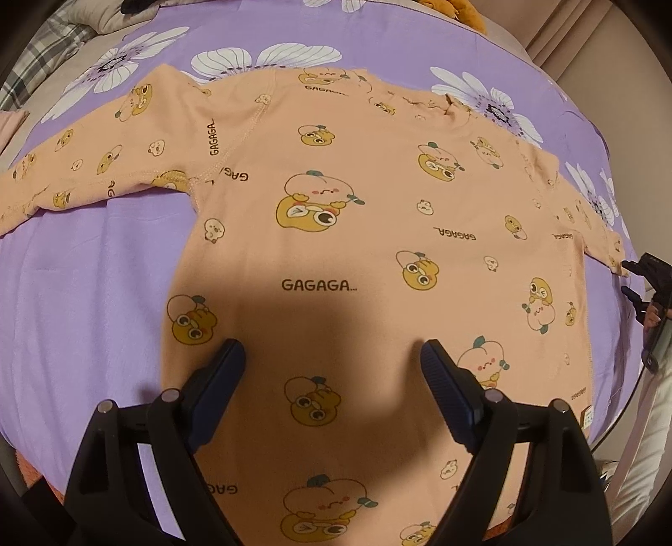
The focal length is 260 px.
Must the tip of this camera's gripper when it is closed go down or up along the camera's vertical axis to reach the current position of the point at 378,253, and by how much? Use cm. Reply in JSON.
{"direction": "up", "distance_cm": 4.6}

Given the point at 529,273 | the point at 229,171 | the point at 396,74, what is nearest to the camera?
the point at 229,171

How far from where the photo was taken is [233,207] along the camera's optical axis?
123 mm

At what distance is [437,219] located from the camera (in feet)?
0.51

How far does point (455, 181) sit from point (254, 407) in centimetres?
19.6

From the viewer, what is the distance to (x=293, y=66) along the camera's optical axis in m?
0.20

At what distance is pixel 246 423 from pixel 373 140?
0.611 ft

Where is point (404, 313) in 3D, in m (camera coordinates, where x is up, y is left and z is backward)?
(-0.019, -0.034, -0.125)

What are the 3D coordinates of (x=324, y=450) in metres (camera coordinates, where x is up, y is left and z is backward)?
(-0.078, 0.005, -0.095)

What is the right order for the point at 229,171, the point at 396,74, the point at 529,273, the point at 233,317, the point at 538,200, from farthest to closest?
the point at 396,74 > the point at 538,200 > the point at 529,273 > the point at 229,171 > the point at 233,317

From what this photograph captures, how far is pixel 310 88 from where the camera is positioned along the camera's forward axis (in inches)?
6.88

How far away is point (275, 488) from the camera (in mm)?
83

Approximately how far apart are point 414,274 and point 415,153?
0.329ft

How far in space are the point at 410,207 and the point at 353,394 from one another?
11.2 cm

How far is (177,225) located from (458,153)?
0.21 metres

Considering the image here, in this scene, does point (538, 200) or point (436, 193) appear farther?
point (538, 200)

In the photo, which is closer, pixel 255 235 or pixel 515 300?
pixel 255 235

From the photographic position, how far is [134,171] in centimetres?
11.2

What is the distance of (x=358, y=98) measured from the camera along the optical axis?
7.19 inches

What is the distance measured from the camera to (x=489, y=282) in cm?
14.4

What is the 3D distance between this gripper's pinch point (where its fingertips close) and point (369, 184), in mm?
94

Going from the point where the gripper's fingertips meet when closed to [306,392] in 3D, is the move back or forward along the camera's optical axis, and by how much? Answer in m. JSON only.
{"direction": "back", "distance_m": 0.027}

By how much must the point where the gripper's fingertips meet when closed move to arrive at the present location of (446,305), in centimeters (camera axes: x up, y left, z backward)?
(1.8, -6.0, -0.1)

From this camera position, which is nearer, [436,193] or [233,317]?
[233,317]

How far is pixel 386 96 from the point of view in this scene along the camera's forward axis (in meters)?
0.20

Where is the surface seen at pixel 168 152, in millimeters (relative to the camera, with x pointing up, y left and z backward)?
(76, 104, -122)

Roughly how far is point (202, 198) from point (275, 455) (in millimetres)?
131
